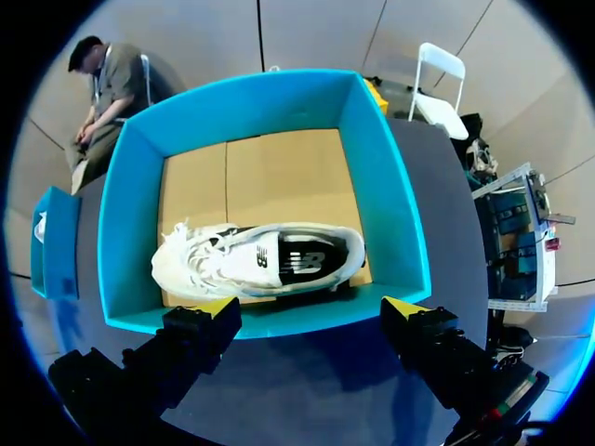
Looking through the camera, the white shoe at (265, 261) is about 18 cm away.
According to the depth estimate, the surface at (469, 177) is 113 cm from the camera.
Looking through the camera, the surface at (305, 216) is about 30 cm away.
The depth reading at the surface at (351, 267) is 17 cm.
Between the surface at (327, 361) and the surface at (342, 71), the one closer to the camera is the surface at (342, 71).
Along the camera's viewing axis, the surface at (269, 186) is 30 cm out.
